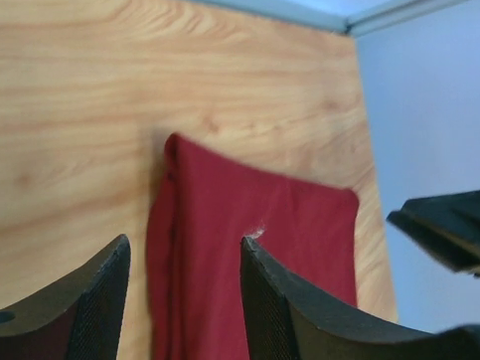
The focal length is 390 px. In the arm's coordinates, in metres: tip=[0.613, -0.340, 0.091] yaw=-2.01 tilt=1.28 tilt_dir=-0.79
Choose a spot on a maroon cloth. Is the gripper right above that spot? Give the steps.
Maroon cloth: at (214, 201)
Spot straight below the gripper: (86, 259)
Gap right in the image ≈ 0.077 m
Gap up in the image ≈ 0.041 m
Image right, in the arm's axes = (cos(yaw), sin(yaw)) = (cos(-2.01), sin(-2.01)) = (-0.425, -0.905)
Image up, in the arm's axes = (-sin(yaw), cos(yaw)) = (0.905, -0.425)
Move = gap right × image right + gap up × image up = 0.077 × (-0.425, -0.905) + 0.041 × (0.905, -0.425) = (0.004, -0.087) m
Goal = tip + move = (0.613, -0.340) + (0.004, -0.087) = (0.617, -0.427) m
Distance to move = √(0.004² + (-0.087)²) = 0.087 m
Lined up (within 0.02 m)? 0.087 ≥ 0.02, so no
